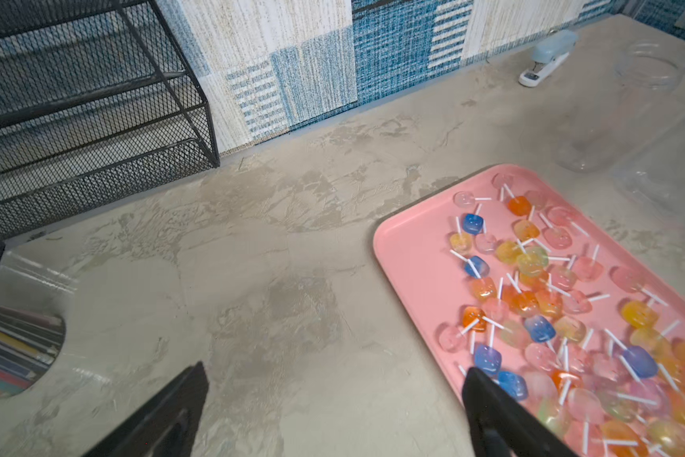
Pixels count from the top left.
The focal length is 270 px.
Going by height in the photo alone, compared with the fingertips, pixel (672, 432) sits lower.
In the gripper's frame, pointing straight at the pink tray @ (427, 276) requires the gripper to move down.
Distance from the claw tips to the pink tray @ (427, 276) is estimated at 21.6cm.
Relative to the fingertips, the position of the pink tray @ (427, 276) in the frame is higher.
